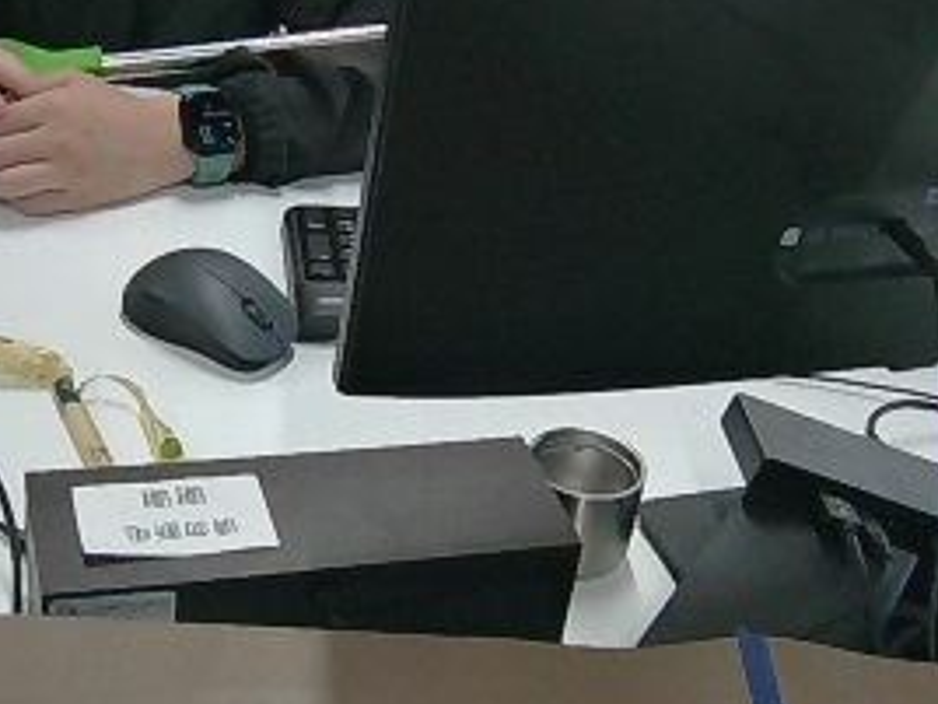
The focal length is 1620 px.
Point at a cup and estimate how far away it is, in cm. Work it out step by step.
Position in the image: (596, 474)
Opposite edges: (576, 428), (625, 559)
Apparent span = √((625 − 576)² + (559 − 428)²) = 140 px
Real span ≈ 6.7 cm
Distance from the camera = focal length × real span ÷ apparent span = 1620 × 6.7 ÷ 140 = 77.5 cm
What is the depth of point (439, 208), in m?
0.595
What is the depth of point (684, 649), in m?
0.577
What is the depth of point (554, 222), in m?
0.611
